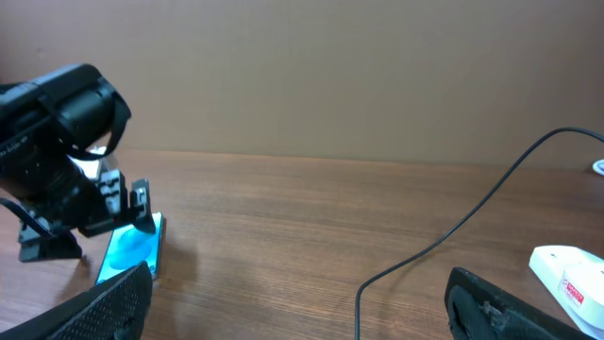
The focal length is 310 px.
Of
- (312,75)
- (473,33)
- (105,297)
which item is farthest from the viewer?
(312,75)

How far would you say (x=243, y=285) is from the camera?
0.34m

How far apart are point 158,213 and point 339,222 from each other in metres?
0.28

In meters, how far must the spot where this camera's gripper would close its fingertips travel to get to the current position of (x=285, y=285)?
0.26

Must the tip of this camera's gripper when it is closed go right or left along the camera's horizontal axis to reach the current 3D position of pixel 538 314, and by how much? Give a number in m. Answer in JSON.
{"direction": "right", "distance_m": 0.051}

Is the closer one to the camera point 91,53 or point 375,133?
point 375,133

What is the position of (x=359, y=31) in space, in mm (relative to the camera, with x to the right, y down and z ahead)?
(103, -236, 524)

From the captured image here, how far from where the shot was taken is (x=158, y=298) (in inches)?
13.00

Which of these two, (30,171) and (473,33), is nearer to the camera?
(30,171)

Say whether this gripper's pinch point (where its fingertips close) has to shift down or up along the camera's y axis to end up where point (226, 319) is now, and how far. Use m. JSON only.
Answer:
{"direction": "down", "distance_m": 0.114}

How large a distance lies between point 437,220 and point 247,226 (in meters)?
0.27

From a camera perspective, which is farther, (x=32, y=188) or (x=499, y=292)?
(x=32, y=188)

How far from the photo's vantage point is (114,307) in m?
0.08

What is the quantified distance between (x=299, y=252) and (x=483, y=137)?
402 mm

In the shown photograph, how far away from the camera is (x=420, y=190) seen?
49.8cm

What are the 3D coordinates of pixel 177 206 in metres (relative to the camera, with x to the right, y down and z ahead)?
(-0.201, 0.062, 0.506)

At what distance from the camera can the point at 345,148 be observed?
629mm

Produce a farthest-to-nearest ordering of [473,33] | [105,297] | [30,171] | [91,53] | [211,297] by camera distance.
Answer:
[91,53] > [473,33] > [211,297] > [30,171] > [105,297]

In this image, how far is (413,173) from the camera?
21.88 inches

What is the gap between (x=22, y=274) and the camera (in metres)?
0.38

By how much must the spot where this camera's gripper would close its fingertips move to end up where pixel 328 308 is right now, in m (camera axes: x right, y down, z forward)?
(0.030, 0.104, 0.210)

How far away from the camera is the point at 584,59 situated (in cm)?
45.7

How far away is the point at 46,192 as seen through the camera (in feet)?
0.91

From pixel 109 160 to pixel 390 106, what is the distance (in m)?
0.46

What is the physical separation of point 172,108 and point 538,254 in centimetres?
70.4

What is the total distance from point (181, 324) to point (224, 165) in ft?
1.27

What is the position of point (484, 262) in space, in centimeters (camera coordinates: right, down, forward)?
(21.1, 10.6, 34.6)
